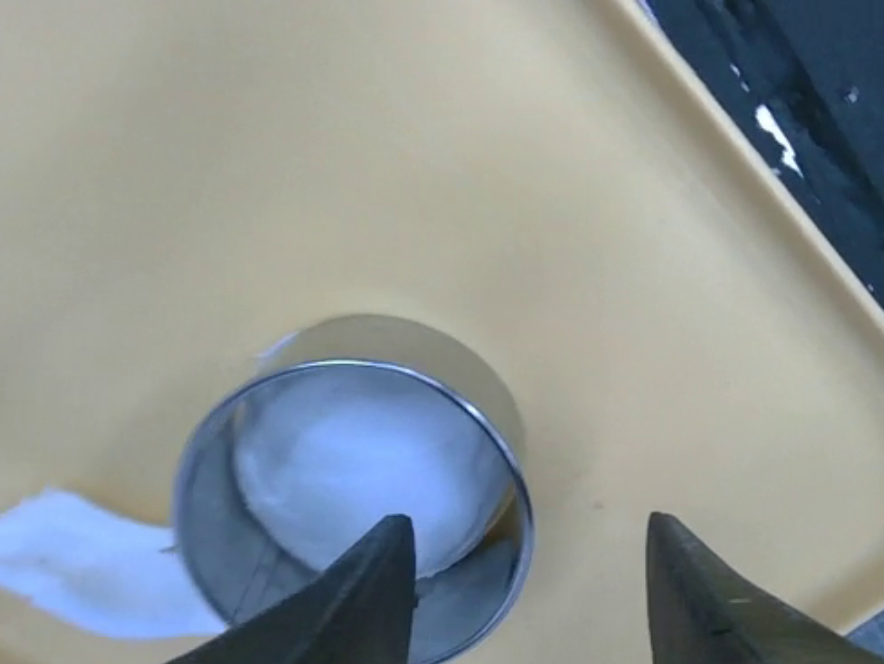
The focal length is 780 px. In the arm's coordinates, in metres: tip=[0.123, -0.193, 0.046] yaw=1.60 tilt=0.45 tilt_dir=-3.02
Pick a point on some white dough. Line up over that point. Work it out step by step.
White dough: at (360, 451)
Going straight down, the gripper lands at: (538, 452)
Offset right in the picture ≈ -0.039 m
Offset up in the picture ≈ 0.005 m
Picture right, in the arm's axes = (cos(yaw), sin(yaw)) = (cos(1.60), sin(1.60)) = (-0.029, 1.000)
Picture up, in the arm's axes = (-sin(yaw), cos(yaw)) = (-1.000, -0.029)
Move = offset right × picture right + offset up × picture up = -0.039 × (-0.029, 1.000) + 0.005 × (-1.000, -0.029) = (-0.004, -0.039) m
Target = tip + move = (0.123, -0.193) + (-0.004, -0.039) = (0.119, -0.232) m
Distance to move = √((-0.004)² + (-0.039)²) = 0.039 m
Already lined up (within 0.02 m)? 0.039 ≥ 0.02, so no
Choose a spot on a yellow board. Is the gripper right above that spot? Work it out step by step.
Yellow board: at (94, 189)
Going straight down, the gripper lands at: (538, 452)
Offset right in the picture ≈ -0.089 m
Offset up in the picture ≈ 0.061 m
Picture right, in the arm's axes = (cos(yaw), sin(yaw)) = (cos(1.60), sin(1.60)) = (-0.029, 1.000)
Picture up, in the arm's axes = (-sin(yaw), cos(yaw)) = (-1.000, -0.029)
Move = offset right × picture right + offset up × picture up = -0.089 × (-0.029, 1.000) + 0.061 × (-1.000, -0.029) = (-0.058, -0.091) m
Target = tip + move = (0.123, -0.193) + (-0.058, -0.091) = (0.065, -0.284) m
Distance to move = √((-0.058)² + (-0.091)²) = 0.108 m
Lined up (within 0.02 m)? 0.108 ≥ 0.02, so no
